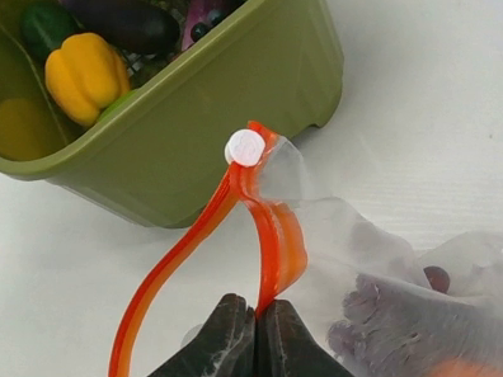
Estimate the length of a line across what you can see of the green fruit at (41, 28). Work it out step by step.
Actual size ≈ 5.4 cm
Edges: (24, 44), (63, 10)
Apparent size = √((63 − 24)² + (44 − 10)²) = 52 px
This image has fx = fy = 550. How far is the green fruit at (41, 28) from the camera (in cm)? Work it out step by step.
Distance from the camera = focal length × actual size ÷ apparent size = 550 × 5.4 ÷ 52 = 57.1 cm
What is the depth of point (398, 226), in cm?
41.6
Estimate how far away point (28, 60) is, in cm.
57.3
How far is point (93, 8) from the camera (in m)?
0.542
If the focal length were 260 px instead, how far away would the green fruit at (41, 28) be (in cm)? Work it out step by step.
Distance from the camera = focal length × actual size ÷ apparent size = 260 × 5.4 ÷ 52 = 27.0 cm
